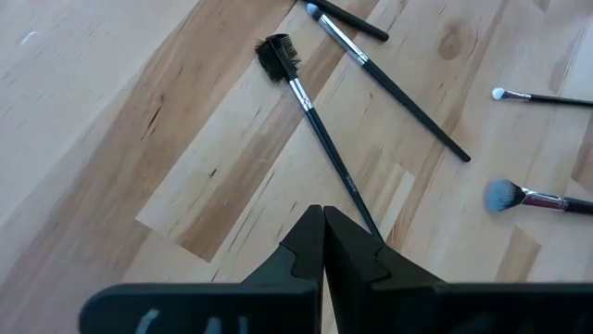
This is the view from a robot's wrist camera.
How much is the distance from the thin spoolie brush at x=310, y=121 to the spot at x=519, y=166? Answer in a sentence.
The 3D distance between the thin spoolie brush at x=310, y=121 and the spot at x=519, y=166 comes to 17.8 cm.
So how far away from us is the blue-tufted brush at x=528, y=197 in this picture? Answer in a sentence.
The blue-tufted brush at x=528, y=197 has a depth from the camera of 22.0 cm.
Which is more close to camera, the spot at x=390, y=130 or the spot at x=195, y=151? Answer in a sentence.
Looking at the spot at x=390, y=130 and the spot at x=195, y=151, the camera sits closer to the spot at x=195, y=151.
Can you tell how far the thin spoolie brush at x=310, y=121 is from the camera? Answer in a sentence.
Looking through the camera, the thin spoolie brush at x=310, y=121 is about 18.3 cm away.
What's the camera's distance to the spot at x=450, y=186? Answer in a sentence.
The spot at x=450, y=186 appears at a camera distance of 21.2 cm.
